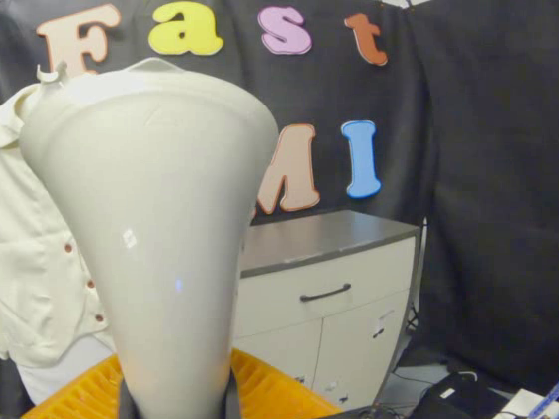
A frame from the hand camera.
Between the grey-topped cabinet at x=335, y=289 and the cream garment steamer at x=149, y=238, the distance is 593 millimeters.
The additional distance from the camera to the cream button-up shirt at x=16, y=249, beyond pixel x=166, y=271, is 338 millimeters.
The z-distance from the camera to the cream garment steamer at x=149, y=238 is 86 millimeters.
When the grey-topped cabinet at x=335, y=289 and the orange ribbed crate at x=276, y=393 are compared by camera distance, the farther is the grey-topped cabinet.
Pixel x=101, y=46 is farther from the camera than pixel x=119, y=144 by 638 millimeters.
